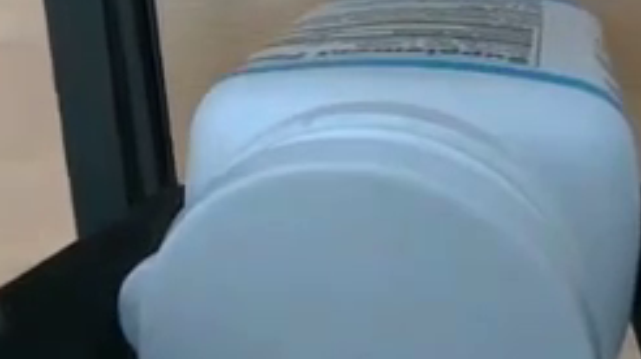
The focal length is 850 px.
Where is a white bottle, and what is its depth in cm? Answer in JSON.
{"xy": [373, 308], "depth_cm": 7.0}
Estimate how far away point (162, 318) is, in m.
0.07
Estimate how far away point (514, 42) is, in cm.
9.7
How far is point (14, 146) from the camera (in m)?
0.34
